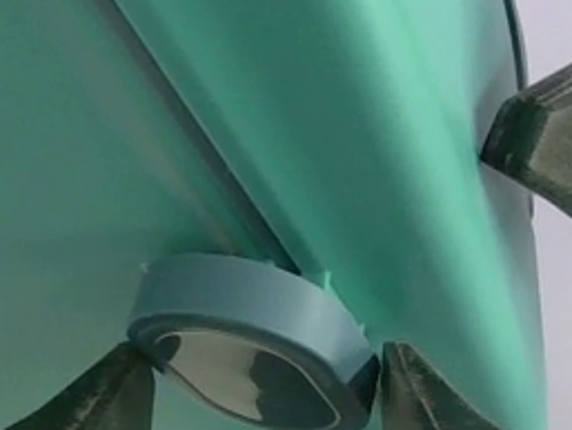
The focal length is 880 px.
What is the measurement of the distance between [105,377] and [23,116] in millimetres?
39

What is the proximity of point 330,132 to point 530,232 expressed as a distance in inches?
5.21

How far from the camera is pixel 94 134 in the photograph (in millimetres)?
116

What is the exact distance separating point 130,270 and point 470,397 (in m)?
0.075

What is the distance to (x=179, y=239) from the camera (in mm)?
135

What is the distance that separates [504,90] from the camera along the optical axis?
0.211m

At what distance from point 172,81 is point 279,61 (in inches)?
0.52

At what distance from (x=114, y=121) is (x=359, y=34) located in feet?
0.111

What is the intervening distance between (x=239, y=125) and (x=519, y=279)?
9.7 cm

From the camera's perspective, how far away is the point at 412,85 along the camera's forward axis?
0.113 m

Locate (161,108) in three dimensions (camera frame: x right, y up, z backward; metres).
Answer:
(-0.015, 0.013, -0.109)

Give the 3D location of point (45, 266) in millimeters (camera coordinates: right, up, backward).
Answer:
(-40, -9, -147)

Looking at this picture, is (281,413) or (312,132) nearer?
(312,132)

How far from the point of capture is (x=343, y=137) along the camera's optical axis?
0.369 feet

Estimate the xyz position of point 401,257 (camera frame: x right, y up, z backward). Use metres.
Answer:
(0.018, -0.007, -0.134)

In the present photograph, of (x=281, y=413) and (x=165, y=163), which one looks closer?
(x=165, y=163)

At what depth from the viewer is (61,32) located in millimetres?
101

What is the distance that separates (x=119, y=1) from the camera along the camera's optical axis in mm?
95

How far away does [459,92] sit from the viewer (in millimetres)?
146

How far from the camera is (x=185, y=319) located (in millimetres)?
127
